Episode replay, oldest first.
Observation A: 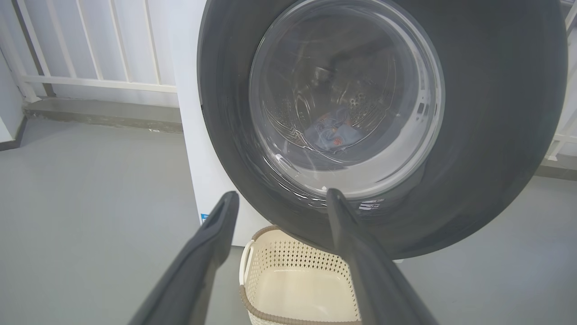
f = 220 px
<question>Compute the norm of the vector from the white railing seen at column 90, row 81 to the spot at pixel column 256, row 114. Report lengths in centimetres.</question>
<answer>116.1 cm.</answer>
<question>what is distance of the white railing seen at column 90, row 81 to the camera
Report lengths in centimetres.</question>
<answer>106.1 cm.</answer>
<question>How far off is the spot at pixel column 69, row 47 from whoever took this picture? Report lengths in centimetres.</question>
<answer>98.3 cm.</answer>
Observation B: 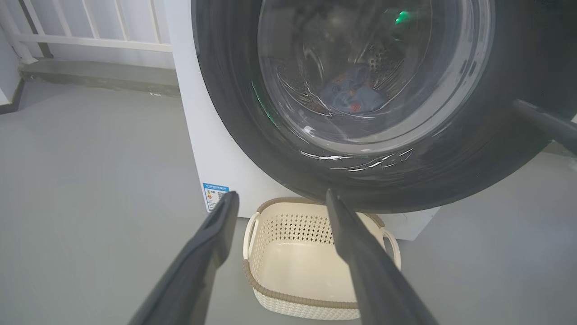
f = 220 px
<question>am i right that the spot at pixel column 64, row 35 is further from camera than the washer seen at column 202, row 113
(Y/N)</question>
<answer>Y.</answer>
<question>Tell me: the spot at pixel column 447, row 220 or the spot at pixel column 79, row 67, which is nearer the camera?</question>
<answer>The spot at pixel column 447, row 220.</answer>
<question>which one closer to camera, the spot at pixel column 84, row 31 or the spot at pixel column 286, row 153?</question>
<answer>The spot at pixel column 286, row 153.</answer>
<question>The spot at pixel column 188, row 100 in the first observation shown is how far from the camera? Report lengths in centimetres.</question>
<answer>42.6 cm.</answer>
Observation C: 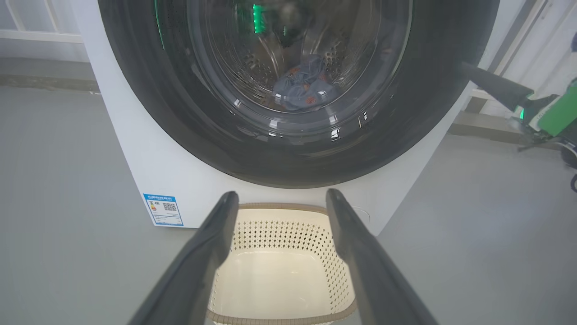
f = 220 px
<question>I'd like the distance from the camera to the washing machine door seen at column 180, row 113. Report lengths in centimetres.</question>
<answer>32.2 cm.</answer>
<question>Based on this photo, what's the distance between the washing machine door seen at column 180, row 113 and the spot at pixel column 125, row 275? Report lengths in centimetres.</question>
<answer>38.3 cm.</answer>
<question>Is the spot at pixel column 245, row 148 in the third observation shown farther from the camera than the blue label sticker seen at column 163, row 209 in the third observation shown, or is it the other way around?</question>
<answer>The blue label sticker seen at column 163, row 209 in the third observation shown.</answer>
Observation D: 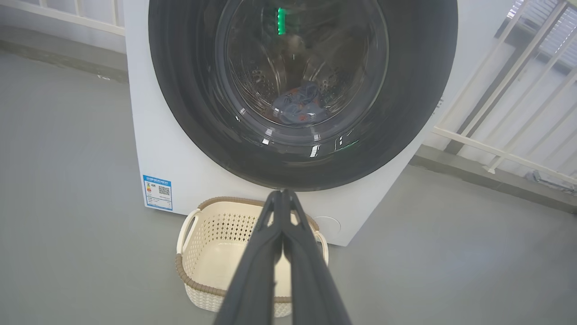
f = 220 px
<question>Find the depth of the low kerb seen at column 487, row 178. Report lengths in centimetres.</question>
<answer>130.5 cm.</answer>
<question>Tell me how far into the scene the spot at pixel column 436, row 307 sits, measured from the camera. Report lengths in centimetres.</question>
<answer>59.0 cm.</answer>
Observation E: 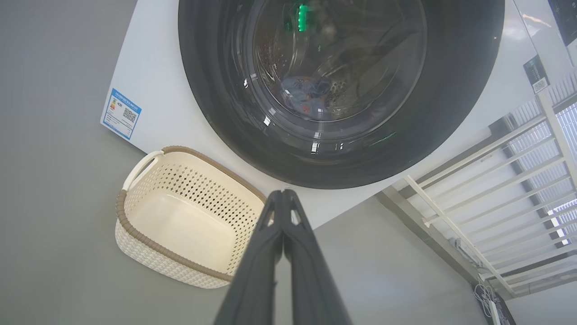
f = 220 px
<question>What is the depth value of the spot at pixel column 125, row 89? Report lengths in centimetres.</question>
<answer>43.4 cm.</answer>
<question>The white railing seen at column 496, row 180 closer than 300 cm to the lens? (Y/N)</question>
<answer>Y.</answer>
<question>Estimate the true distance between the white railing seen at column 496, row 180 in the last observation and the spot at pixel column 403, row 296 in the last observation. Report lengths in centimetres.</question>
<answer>98.4 cm.</answer>
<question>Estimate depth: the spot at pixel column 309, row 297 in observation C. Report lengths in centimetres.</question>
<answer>45.9 cm.</answer>
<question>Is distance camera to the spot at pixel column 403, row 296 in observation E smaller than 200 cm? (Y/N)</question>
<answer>Y.</answer>
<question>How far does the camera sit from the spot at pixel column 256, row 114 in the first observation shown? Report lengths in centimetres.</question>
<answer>44.3 cm.</answer>
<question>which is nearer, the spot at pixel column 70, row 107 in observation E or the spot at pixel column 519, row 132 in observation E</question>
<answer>The spot at pixel column 70, row 107 in observation E.</answer>
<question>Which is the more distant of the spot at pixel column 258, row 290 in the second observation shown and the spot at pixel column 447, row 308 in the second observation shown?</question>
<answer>The spot at pixel column 447, row 308 in the second observation shown.</answer>
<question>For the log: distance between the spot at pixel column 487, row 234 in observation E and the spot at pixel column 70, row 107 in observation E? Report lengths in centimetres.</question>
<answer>230.9 cm.</answer>
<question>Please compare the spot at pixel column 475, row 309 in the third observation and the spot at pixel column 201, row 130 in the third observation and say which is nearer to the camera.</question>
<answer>The spot at pixel column 201, row 130 in the third observation.</answer>
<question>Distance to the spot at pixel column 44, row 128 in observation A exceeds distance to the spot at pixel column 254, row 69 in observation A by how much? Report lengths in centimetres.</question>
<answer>69.0 cm.</answer>
